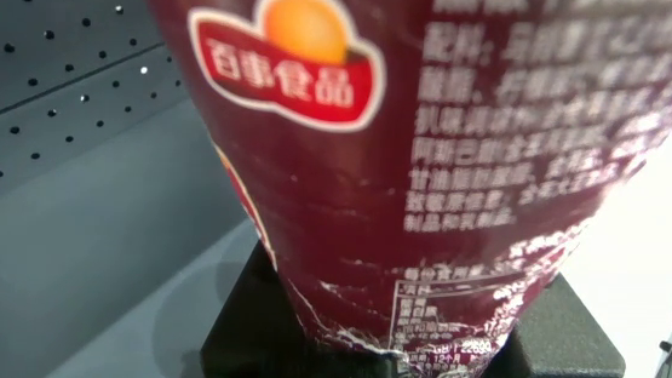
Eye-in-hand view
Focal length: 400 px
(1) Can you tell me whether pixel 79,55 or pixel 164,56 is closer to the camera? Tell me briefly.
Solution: Pixel 79,55 sits closer.
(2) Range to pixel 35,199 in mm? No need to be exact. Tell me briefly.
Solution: Depth: 306 mm.
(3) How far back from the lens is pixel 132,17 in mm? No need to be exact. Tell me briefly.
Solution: Estimated at 308 mm.
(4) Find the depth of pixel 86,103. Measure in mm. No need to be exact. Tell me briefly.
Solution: I'd say 312 mm.
